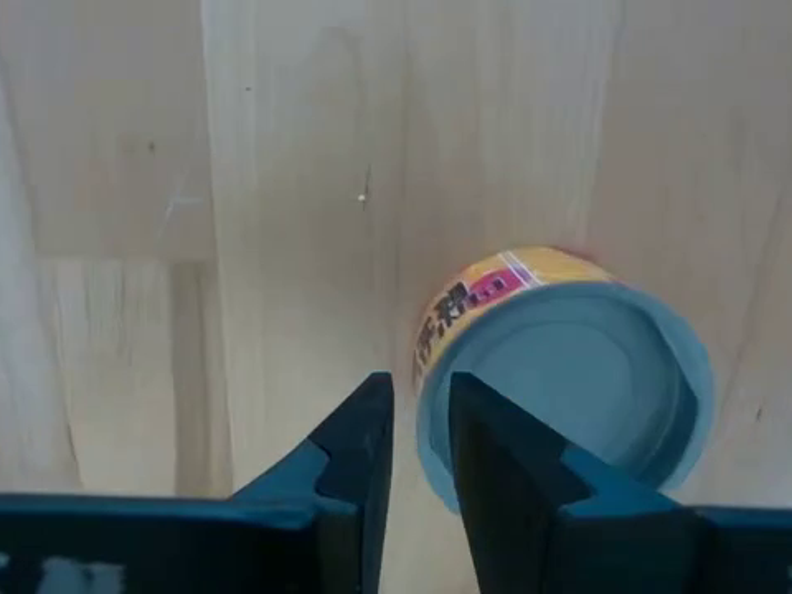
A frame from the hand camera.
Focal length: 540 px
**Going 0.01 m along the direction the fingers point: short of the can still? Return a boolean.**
true

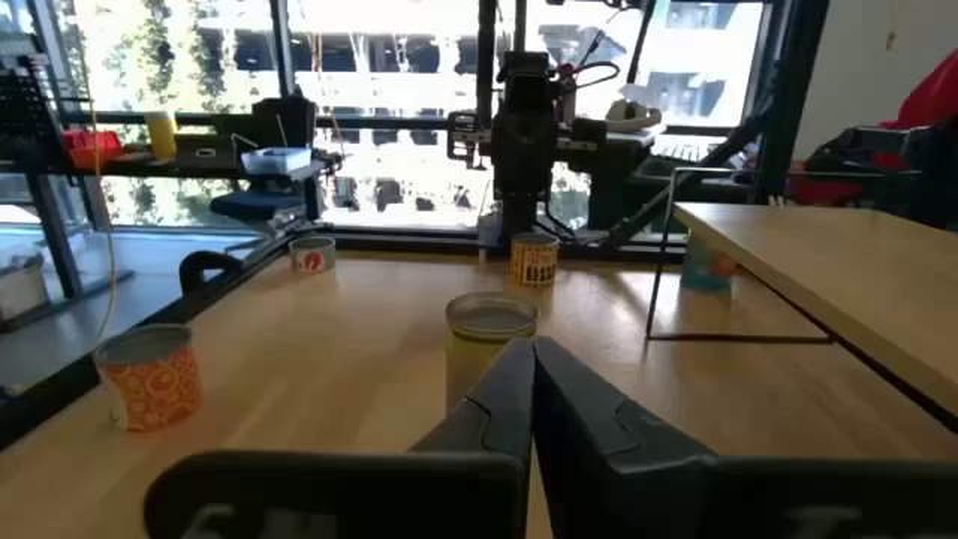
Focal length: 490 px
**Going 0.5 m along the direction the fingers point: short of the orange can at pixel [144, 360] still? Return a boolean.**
false

